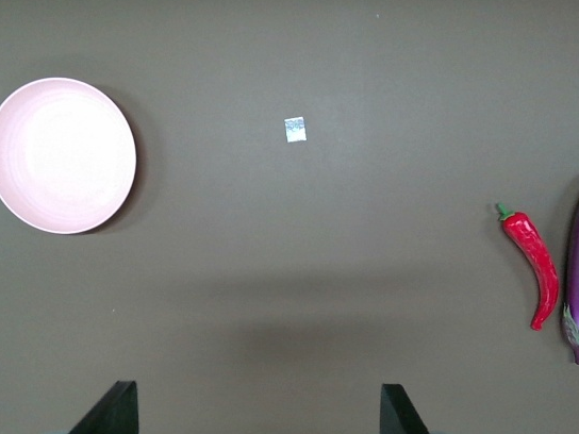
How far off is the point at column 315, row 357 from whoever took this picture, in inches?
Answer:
Maybe 21.9 in.
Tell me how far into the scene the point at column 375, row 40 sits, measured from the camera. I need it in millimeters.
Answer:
Somewhere near 524 mm.
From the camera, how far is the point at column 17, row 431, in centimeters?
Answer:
I'd estimate 58.5 cm.
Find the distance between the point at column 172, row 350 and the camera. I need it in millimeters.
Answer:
Close to 565 mm.
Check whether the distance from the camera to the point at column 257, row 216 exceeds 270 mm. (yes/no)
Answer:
yes
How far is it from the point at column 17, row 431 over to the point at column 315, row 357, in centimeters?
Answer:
Roughly 45.3 cm.
